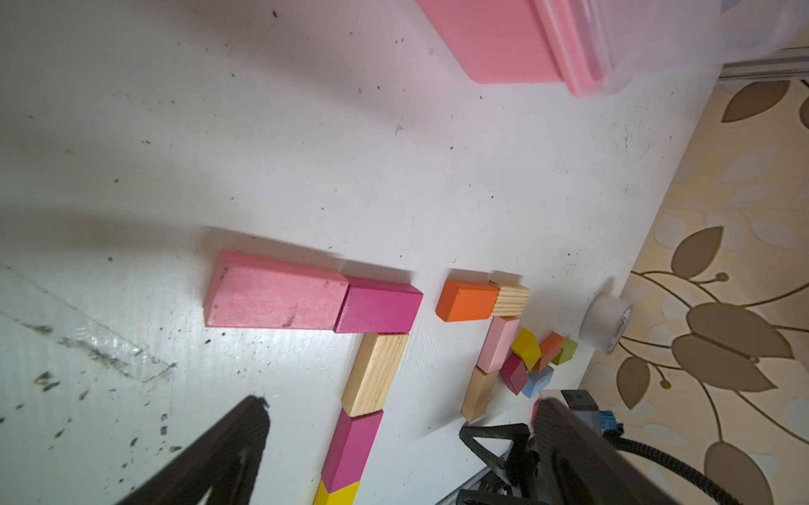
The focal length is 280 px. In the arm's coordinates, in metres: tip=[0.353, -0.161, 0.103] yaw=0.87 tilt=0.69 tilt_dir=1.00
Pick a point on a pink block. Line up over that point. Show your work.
Pink block: at (273, 298)
Going straight down, the gripper lands at: (316, 312)
Gap right in the image ≈ -0.019 m
Gap up in the image ≈ 0.014 m
Image right, in the arm's axes = (cos(yaw), sin(yaw)) = (cos(0.87), sin(0.87)) = (0.645, 0.764)
Image up, in the arm's axes = (-sin(yaw), cos(yaw)) = (-0.764, 0.645)
Move = gap right × image right + gap up × image up = -0.019 × (0.645, 0.764) + 0.014 × (-0.764, 0.645) = (-0.023, -0.005) m
New position = tip + move = (0.353, -0.161) + (-0.023, -0.005) = (0.330, -0.166) m
Length of the move = √((-0.023)² + (-0.005)²) = 0.024 m
Lined up before the move (within 0.02 m)? 0.024 ≥ 0.02, so no
